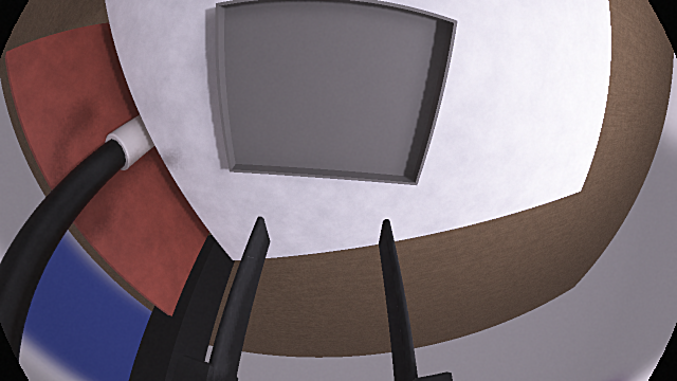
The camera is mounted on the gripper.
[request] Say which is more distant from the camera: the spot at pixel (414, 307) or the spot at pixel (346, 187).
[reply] the spot at pixel (414, 307)
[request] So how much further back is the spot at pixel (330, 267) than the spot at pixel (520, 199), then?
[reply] ~46.2 inches
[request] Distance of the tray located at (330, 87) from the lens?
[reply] ~11.1 inches
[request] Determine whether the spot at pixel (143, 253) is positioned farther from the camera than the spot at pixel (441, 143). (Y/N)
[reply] Y
